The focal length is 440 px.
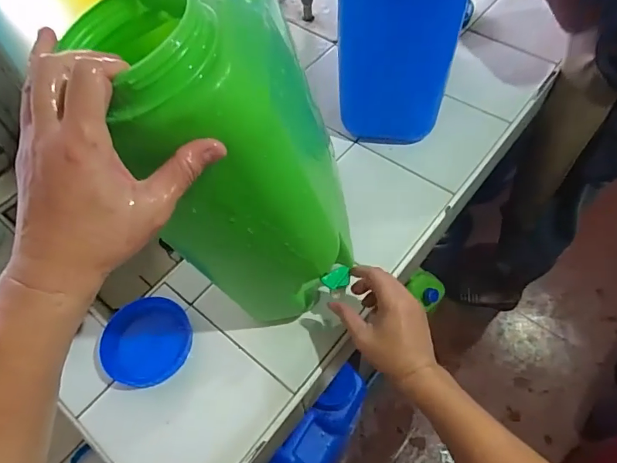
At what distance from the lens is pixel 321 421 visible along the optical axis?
3.476ft

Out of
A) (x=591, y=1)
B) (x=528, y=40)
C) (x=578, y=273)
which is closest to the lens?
(x=591, y=1)

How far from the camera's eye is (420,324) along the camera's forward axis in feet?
1.747

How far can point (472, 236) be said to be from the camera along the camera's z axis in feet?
4.516

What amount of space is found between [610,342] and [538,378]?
0.292 meters

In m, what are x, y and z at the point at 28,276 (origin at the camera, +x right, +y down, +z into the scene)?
(-0.171, 0.028, 0.270)

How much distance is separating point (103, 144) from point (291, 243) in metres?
0.210

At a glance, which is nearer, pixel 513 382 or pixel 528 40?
pixel 528 40

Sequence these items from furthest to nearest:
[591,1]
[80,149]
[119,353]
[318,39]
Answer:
[318,39] > [591,1] > [119,353] > [80,149]

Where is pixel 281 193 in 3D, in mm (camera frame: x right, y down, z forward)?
(-24, -34, 396)

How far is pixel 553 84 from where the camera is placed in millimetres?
863

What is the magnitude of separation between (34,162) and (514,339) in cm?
157.1

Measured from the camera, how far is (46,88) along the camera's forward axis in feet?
0.910

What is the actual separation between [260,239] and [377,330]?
186mm

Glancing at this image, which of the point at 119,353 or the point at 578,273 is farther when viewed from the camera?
the point at 578,273

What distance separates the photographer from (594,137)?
0.876 meters

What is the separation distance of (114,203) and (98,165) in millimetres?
25

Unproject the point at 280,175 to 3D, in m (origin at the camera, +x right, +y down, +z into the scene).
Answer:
(-0.025, -0.049, 0.388)

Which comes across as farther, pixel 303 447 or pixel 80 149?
pixel 303 447

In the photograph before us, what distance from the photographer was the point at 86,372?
0.630m

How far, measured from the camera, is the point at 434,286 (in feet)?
4.000

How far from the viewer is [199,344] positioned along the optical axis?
61.8 cm

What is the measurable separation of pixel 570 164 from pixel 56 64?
0.968m
